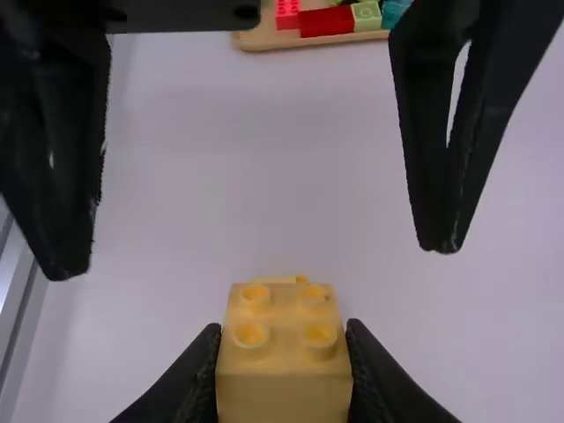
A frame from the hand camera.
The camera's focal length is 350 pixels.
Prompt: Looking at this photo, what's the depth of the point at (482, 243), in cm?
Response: 29.9 cm, roughly.

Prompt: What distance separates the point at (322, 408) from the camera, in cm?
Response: The depth is 8.0 cm.

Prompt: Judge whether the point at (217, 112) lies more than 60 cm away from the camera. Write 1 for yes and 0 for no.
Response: 0

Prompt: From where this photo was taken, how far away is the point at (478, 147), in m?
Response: About 0.075 m from the camera.

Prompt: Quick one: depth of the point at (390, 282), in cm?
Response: 29.0 cm.

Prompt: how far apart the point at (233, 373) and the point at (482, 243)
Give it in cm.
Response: Straight line: 28.9 cm.

